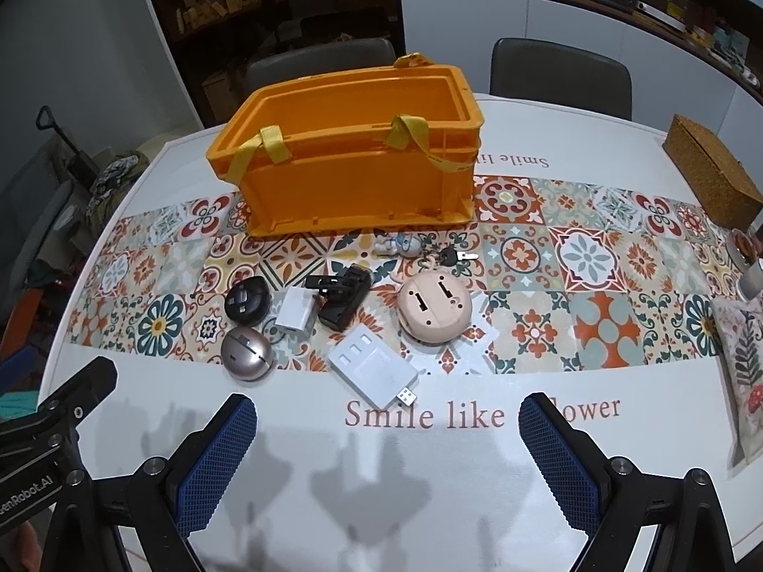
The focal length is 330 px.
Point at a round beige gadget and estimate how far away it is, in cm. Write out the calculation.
Pixel: (435, 311)
Edges: (423, 270), (444, 343)
Span in the image = sqrt((444 - 423)^2 + (343 - 270)^2) = 76 px
Actual span ≈ 7.2 cm
Depth = focal length * actual span / span in the image = 330 * 7.2 / 76 = 31.3 cm
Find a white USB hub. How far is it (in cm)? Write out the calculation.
Pixel: (372, 367)
Edges: (343, 340), (412, 403)
Span in the image = sqrt((412 - 343)^2 + (403 - 340)^2) = 93 px
Actual span ≈ 8.7 cm
Depth = focal length * actual span / span in the image = 330 * 8.7 / 93 = 30.9 cm
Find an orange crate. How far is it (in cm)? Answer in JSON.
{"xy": [350, 167], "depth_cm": 31.3}
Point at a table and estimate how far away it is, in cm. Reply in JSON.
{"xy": [567, 364], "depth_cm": 28.8}
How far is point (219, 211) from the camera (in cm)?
45.7
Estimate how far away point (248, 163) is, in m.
0.290
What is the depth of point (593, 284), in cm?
32.8
